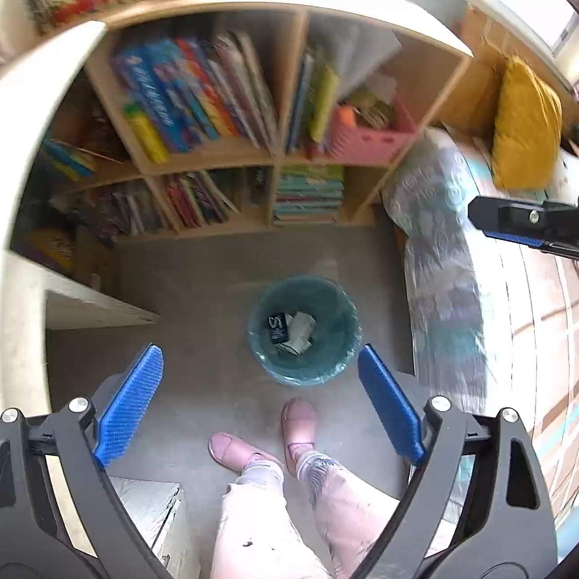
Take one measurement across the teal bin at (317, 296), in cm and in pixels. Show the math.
Physical size ≈ 24.9 cm
Opposite edges: (258, 360), (350, 299)
Size in pixels = sqrt((350 - 258)^2 + (360 - 299)^2) = 110 px
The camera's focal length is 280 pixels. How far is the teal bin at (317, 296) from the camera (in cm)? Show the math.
Depth = focal length * physical size / size in pixels = 280 * 24.9 / 110 = 63.4 cm
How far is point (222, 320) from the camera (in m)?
0.865
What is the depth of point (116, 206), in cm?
69.7
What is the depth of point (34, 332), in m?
0.244
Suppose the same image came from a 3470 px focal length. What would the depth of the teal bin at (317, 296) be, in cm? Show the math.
Depth = focal length * physical size / size in pixels = 3470 * 24.9 / 110 = 785.5 cm
